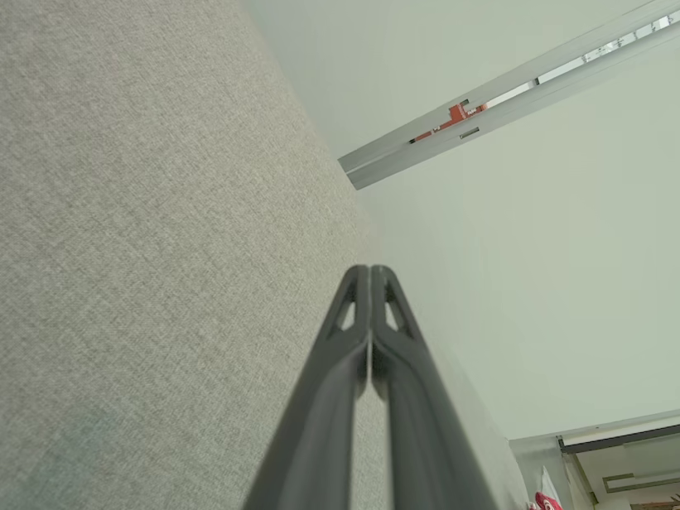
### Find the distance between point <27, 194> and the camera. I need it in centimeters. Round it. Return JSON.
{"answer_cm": 15}

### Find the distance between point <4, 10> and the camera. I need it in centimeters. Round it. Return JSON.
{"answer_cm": 17}

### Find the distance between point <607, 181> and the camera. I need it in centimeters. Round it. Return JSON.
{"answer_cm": 72}

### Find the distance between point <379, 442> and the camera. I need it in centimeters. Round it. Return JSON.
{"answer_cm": 30}

